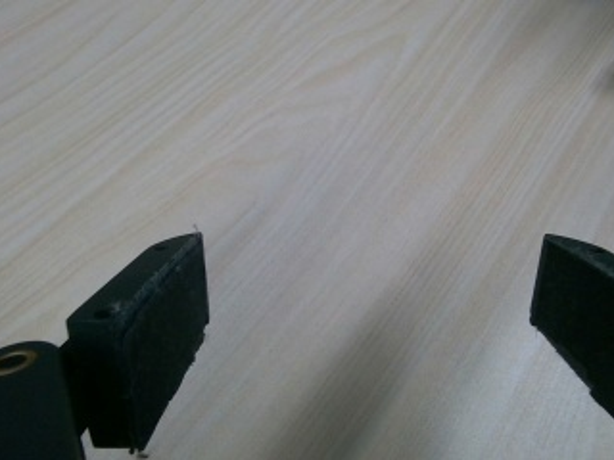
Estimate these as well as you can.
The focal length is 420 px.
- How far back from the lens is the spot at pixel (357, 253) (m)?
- Around 0.169 meters.
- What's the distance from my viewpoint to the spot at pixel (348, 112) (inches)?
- Approximately 8.0 inches.
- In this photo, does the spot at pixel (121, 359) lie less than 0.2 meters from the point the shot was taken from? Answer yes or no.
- yes
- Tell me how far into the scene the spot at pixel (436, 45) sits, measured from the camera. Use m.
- Its depth is about 0.221 meters.
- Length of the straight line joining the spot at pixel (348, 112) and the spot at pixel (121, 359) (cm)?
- Best guess: 16.5 centimeters.
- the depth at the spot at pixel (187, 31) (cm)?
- Somewhere near 23.4 centimeters.
